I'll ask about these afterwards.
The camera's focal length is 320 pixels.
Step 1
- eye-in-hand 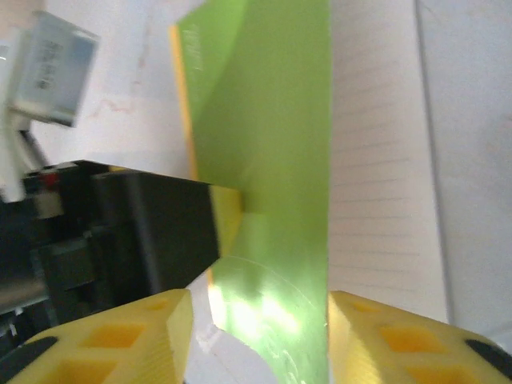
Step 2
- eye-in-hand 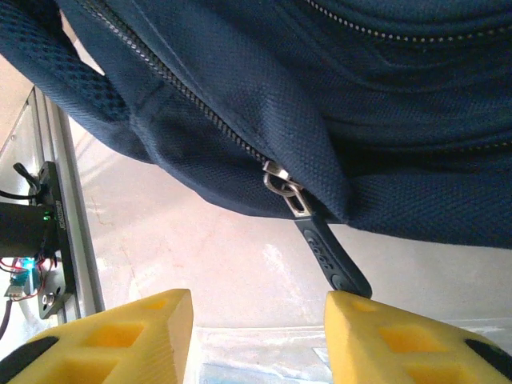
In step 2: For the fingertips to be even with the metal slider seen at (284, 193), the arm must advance 10 mm.
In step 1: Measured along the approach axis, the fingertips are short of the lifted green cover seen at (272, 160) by 95 mm.
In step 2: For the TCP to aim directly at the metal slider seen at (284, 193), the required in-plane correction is 7 mm right and 33 mm up.
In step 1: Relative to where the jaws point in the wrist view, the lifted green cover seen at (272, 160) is 10 mm up.
